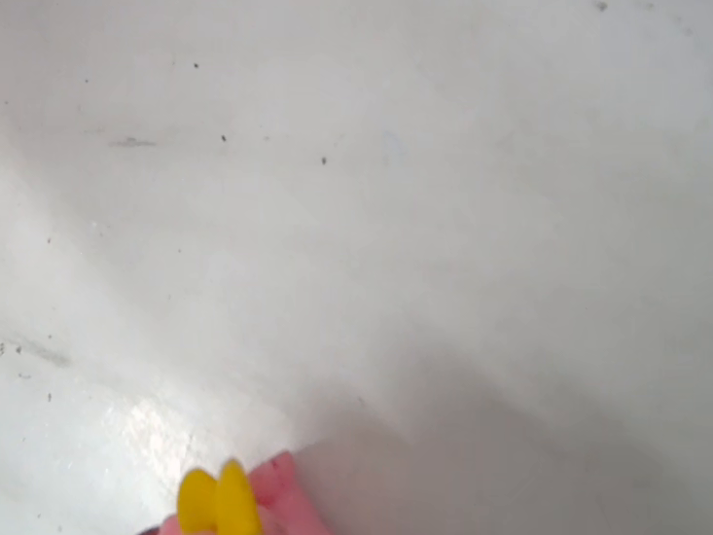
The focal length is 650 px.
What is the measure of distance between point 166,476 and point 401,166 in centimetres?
7.6

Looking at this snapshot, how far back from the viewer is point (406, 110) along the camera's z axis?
127mm

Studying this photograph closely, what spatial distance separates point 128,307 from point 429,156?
0.234 feet

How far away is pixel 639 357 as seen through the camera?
0.370 feet

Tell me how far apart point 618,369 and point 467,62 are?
5.4 cm

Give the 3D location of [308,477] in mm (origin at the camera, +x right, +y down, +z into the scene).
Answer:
(-10, 37, 125)

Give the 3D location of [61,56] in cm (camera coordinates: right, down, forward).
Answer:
(-7.5, -5.0, 15.3)

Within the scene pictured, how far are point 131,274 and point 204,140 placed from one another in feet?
0.108

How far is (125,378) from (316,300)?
48mm

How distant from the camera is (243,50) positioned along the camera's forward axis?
0.453 ft

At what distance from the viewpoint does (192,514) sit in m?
0.091

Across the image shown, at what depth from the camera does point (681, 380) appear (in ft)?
0.365

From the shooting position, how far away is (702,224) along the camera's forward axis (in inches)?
4.42

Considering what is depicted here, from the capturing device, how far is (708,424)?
11.0 cm

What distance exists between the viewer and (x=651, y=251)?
0.373 feet

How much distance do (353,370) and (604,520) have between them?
0.044m

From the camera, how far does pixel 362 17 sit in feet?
0.429

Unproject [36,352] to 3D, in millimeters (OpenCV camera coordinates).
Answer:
(-79, 19, 147)
